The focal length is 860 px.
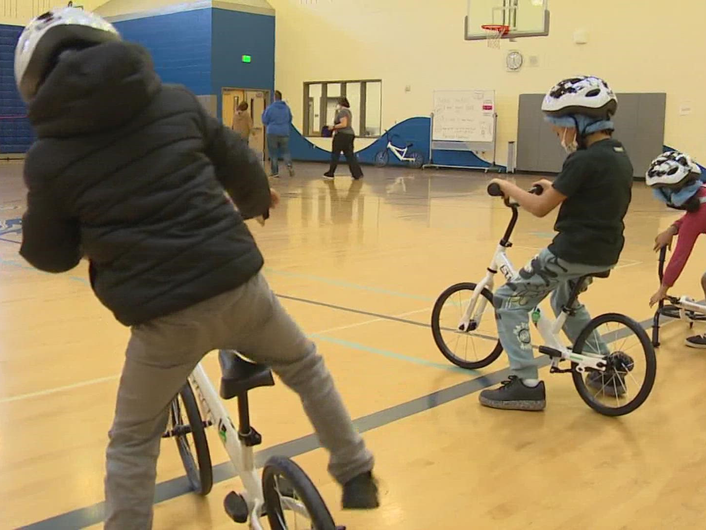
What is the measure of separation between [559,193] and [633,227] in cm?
705

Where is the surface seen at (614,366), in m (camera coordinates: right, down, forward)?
(1.10, 0.43, 3.67)

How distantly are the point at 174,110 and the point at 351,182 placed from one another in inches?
569

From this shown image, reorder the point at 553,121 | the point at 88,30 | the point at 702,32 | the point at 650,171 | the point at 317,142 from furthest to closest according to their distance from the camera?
the point at 317,142
the point at 702,32
the point at 650,171
the point at 553,121
the point at 88,30

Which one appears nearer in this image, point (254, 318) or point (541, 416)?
point (254, 318)

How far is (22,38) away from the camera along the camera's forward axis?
1777 mm

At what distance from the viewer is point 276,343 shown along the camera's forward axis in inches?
77.8

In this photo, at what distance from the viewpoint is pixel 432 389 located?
391 cm

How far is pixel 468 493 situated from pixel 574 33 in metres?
16.6

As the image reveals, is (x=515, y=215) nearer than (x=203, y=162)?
No

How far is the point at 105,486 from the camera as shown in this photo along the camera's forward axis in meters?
1.91

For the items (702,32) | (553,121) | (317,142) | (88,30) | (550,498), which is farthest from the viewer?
(317,142)

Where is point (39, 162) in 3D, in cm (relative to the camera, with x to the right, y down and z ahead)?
(-63, -21, 172)

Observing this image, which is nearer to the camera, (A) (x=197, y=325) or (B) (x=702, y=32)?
(A) (x=197, y=325)

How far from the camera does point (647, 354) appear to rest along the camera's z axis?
11.4ft

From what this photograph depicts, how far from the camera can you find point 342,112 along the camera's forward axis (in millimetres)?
17255

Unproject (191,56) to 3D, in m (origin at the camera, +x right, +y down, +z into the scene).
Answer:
(-4.10, -5.30, 21.67)

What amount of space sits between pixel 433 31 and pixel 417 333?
1642cm

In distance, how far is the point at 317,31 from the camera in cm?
2240

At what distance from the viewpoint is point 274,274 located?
6587 millimetres

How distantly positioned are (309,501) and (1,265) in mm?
5537

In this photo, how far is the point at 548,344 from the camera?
12.3ft

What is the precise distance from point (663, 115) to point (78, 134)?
16.9m
